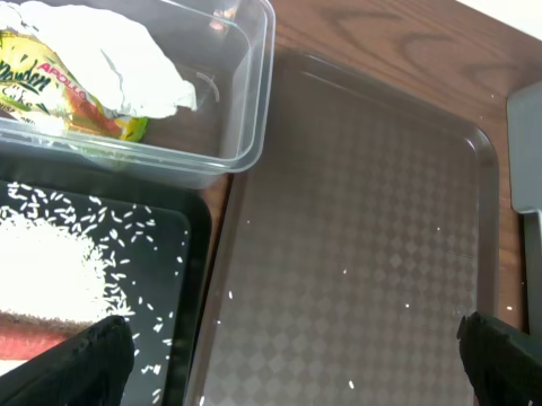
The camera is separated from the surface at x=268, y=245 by 32 cm.
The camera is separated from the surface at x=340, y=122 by 37 cm.
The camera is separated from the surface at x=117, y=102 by 27 cm.
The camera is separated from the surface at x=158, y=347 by 28 cm.
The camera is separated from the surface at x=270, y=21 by 25 cm.
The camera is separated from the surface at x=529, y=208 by 41 cm.
